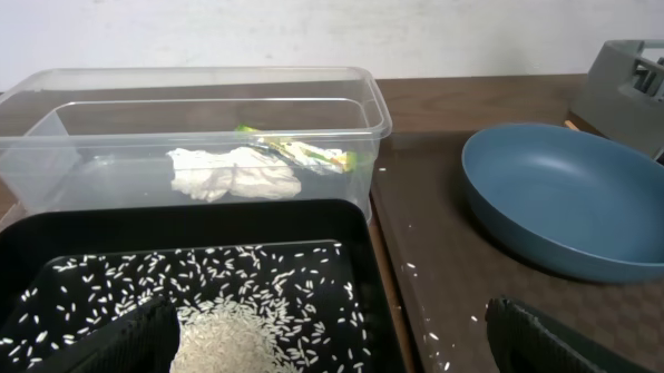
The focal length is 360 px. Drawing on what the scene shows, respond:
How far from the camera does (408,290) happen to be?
11.05 inches

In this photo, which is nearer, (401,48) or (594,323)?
(594,323)

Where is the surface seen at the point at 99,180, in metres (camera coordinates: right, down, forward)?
(-0.180, -0.004, 0.279)

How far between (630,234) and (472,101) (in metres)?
0.30

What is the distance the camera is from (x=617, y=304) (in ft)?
0.91

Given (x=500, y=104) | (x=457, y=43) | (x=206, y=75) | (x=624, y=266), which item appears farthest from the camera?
(x=457, y=43)

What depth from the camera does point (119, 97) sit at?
14.28 inches

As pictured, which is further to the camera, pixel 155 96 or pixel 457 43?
pixel 457 43

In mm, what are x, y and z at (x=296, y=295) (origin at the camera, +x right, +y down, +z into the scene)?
(-26, 82, 272)

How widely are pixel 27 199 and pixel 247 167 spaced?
18.0 centimetres

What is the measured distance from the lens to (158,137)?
251 millimetres

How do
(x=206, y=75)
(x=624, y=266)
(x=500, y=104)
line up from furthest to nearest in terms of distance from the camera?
1. (x=500, y=104)
2. (x=206, y=75)
3. (x=624, y=266)

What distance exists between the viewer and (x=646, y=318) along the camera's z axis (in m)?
0.27

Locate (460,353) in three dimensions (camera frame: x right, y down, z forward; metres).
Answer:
(0.087, 0.112, 0.242)

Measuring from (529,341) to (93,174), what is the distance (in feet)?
0.99

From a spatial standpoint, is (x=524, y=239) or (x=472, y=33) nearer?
(x=524, y=239)

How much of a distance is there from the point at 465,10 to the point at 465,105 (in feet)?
0.52

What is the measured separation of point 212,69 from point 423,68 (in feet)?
1.28

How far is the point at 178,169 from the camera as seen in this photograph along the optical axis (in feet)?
0.91

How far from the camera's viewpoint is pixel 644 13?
624mm

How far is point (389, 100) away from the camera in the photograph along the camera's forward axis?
0.55 metres

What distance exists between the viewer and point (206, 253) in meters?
0.30

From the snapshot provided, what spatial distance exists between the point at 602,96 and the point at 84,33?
0.73 meters
